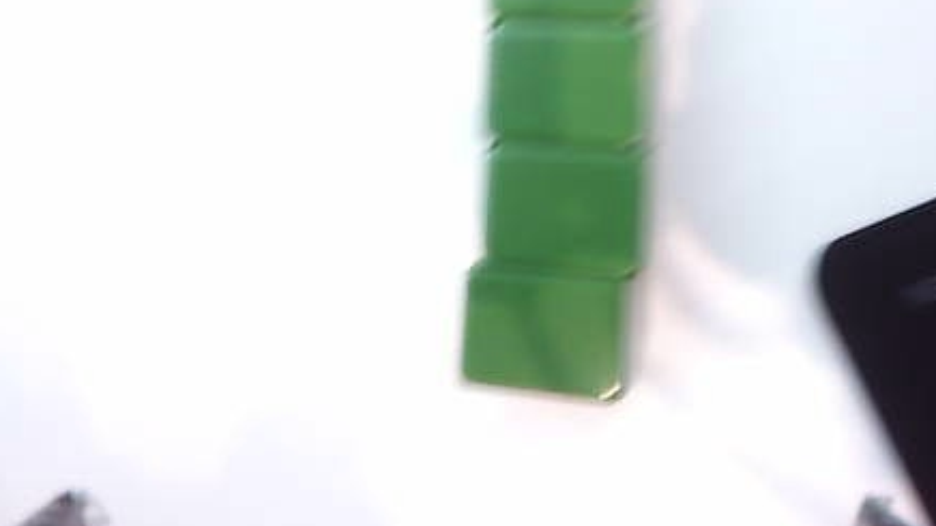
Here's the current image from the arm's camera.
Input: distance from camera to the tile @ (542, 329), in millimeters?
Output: 250 mm, roughly.
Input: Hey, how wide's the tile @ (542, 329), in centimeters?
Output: Approximately 2.9 cm.
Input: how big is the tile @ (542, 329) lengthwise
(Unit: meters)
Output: around 0.041 m
